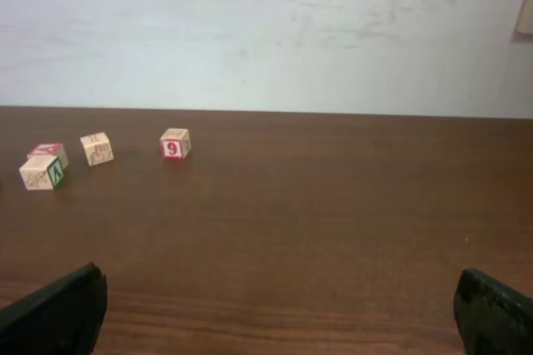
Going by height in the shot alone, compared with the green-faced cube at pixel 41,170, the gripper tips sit lower.
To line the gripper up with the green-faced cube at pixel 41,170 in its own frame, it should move 271mm to the left and 117mm down.
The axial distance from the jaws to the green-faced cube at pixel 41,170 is 289mm.
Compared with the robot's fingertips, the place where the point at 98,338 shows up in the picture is lower.
